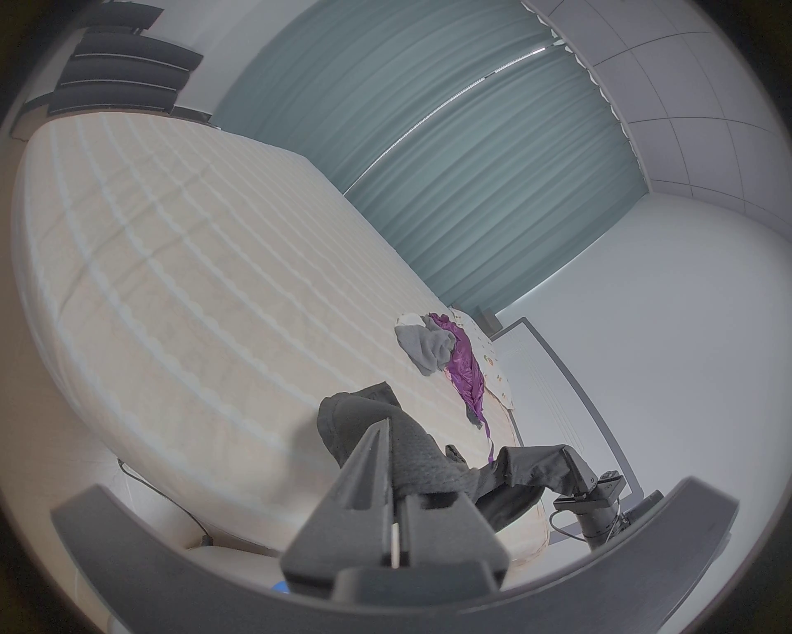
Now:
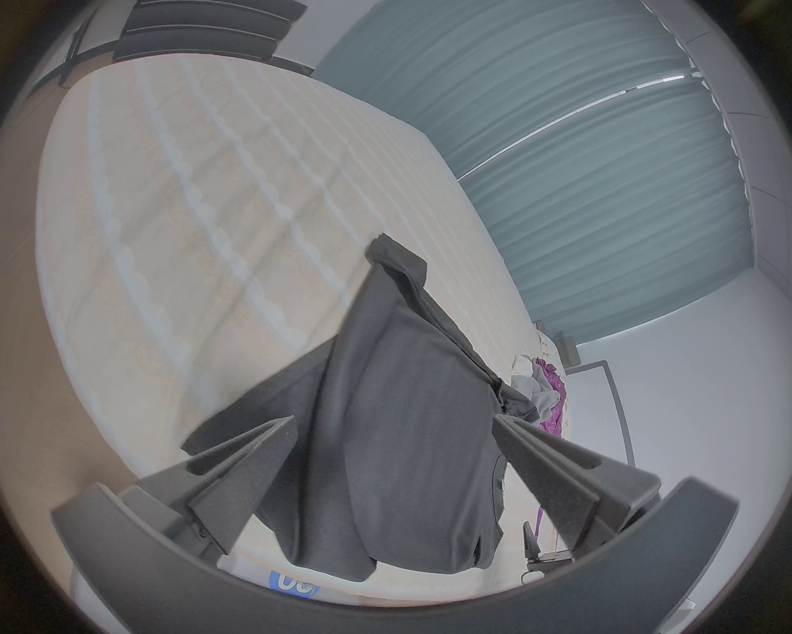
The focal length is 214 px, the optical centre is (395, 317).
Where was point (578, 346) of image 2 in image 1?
[497, 314]
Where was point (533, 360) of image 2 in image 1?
[425, 315]
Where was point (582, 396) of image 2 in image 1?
[510, 353]
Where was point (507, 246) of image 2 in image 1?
[403, 241]
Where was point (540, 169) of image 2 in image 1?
[418, 166]
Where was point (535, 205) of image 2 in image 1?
[420, 198]
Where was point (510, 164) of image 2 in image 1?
[391, 167]
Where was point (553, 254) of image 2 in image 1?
[447, 237]
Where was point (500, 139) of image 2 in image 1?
[378, 148]
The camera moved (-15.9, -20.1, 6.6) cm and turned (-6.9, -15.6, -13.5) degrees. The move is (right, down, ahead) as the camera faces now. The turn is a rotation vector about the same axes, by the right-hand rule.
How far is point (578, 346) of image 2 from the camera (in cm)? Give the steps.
Same point in image 1: (497, 314)
Lens distortion: too large to triangulate
Depth ~ 152.3 cm
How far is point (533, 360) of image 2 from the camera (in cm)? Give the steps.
Same point in image 1: (425, 315)
Lens distortion: too large to triangulate
Depth ~ 67.8 cm
